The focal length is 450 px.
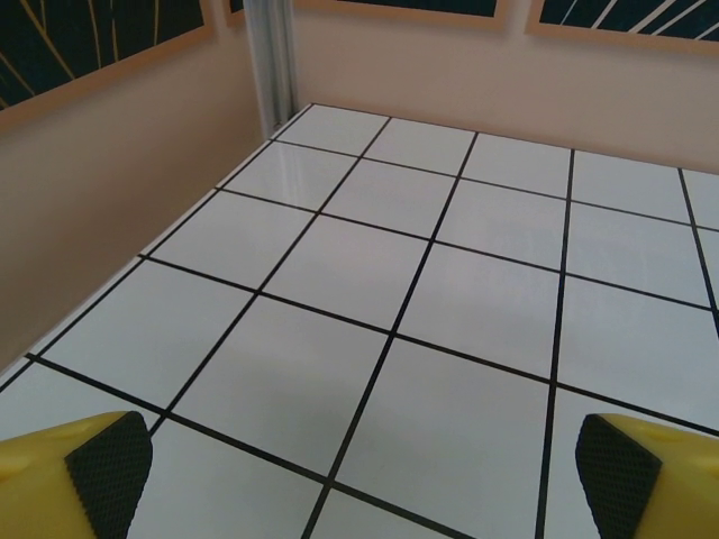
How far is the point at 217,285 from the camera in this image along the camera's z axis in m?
0.318

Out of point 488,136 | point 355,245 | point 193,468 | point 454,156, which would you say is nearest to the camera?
point 193,468

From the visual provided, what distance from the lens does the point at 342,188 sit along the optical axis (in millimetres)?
408

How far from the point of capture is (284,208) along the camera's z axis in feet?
1.267

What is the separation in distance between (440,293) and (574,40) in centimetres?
28.0

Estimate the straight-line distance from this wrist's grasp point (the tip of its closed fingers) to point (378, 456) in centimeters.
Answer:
14.9

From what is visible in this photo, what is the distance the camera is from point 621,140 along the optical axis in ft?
1.452

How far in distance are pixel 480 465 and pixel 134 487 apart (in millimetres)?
182

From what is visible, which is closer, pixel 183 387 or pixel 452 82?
pixel 183 387

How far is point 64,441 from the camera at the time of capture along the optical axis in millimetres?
77

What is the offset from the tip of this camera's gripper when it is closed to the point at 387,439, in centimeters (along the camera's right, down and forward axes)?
(1.4, 5.5, 14.2)

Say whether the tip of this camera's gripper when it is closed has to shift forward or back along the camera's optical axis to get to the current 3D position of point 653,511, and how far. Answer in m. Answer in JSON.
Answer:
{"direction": "back", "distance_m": 0.022}

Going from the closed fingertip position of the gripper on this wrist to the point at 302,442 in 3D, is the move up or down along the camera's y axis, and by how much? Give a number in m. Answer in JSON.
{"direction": "down", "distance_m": 0.056}

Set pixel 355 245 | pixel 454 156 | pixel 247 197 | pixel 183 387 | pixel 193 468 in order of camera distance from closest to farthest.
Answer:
pixel 193 468 → pixel 183 387 → pixel 355 245 → pixel 247 197 → pixel 454 156

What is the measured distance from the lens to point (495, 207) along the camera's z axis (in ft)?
1.264

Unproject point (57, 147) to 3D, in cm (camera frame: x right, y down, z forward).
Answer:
(-20.8, -8.7, 30.5)

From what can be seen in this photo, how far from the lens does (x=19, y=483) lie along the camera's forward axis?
6.5 cm

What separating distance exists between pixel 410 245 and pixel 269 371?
5.88 inches

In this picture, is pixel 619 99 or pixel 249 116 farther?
pixel 249 116

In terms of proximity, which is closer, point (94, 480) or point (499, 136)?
point (94, 480)

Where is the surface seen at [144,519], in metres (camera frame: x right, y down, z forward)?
(-0.101, 0.117, 0.207)

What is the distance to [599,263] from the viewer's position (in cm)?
33.4

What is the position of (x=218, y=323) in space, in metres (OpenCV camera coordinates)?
(-0.092, 0.034, 0.293)

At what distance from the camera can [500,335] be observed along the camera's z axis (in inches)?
11.26

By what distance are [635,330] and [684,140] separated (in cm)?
25.0

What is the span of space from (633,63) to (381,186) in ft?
0.825

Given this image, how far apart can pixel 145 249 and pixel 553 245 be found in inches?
12.64
